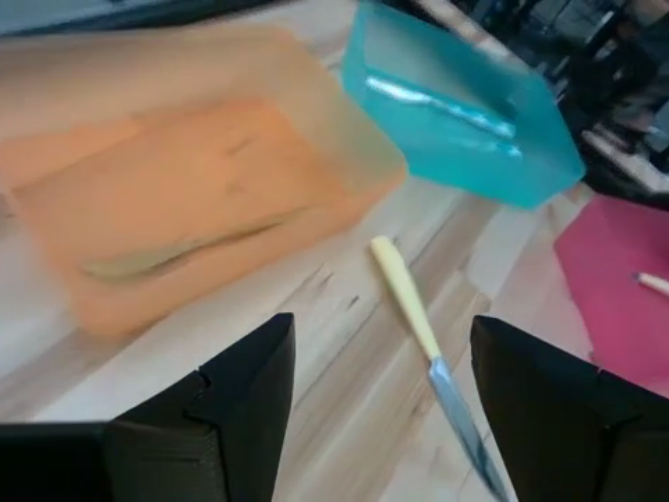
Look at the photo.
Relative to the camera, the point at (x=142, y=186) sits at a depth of 33.1 centimetres.
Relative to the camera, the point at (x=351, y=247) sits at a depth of 37.6 centimetres.
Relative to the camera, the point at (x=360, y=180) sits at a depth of 39.8 centimetres.
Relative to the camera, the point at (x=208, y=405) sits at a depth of 6.3 centimetres.
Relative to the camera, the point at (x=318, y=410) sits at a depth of 29.0 centimetres.
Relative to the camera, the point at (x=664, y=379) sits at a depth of 38.5 centimetres.
